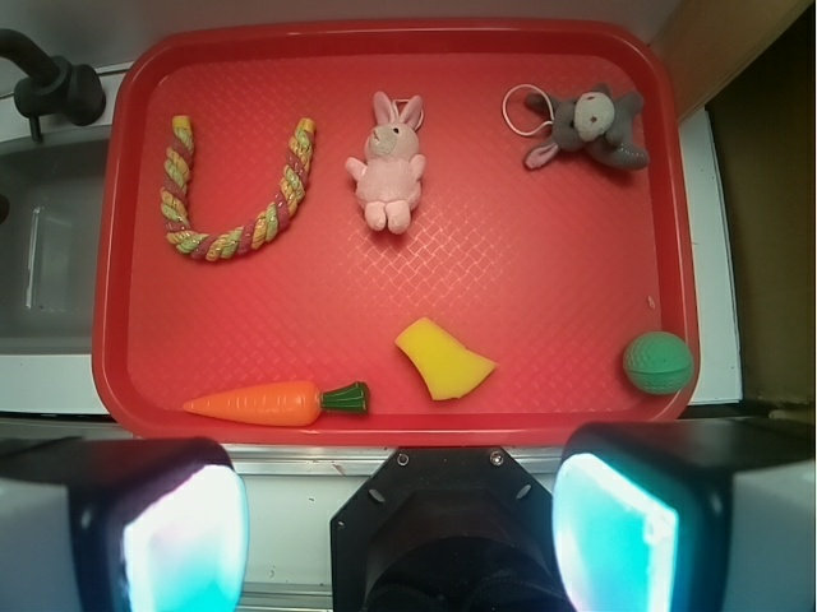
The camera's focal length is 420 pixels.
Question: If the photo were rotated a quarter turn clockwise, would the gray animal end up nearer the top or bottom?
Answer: Bottom.

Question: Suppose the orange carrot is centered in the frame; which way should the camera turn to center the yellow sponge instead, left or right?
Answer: Right.

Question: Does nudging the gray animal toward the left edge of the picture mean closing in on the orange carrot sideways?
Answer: Yes.

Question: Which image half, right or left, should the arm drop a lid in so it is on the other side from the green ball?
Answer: Left.

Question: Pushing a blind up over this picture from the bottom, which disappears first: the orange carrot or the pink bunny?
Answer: The orange carrot.

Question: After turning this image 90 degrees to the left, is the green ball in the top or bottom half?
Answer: Top.

